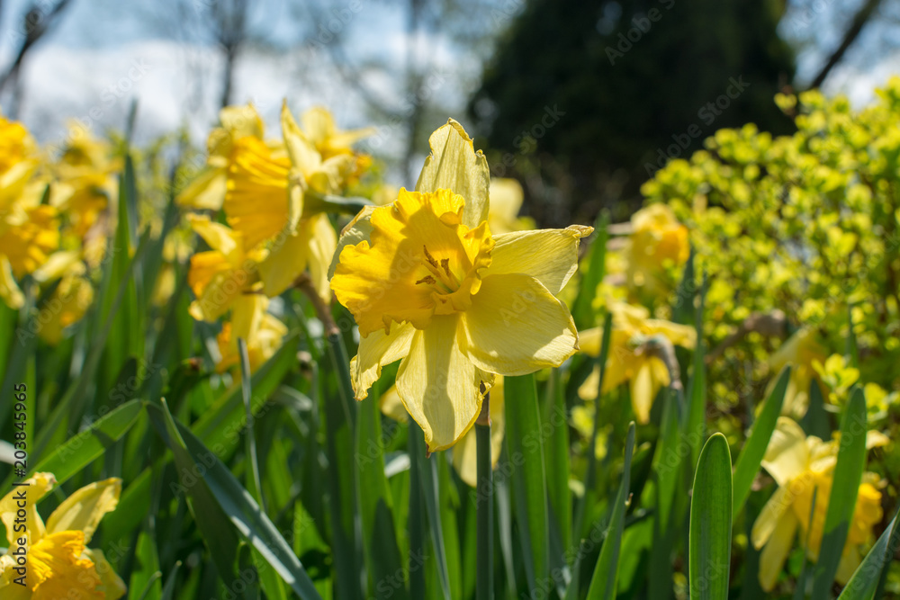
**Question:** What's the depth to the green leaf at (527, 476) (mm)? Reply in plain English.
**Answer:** Roughly 284 mm from the viewpoint.

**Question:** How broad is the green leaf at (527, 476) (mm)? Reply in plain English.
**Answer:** About 12 mm, judging by the image.

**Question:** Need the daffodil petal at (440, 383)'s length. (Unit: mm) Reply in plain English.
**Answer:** Around 37 mm long.

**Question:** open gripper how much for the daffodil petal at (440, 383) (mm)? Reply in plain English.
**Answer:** 24 mm or so.

